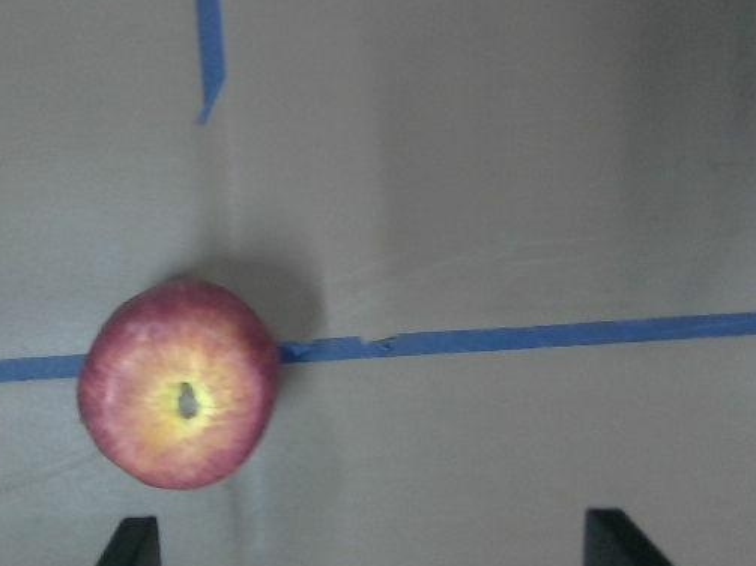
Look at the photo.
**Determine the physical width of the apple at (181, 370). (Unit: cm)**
About 6.7 cm, judging by the image.

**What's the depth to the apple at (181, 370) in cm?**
Somewhere near 24.3 cm.

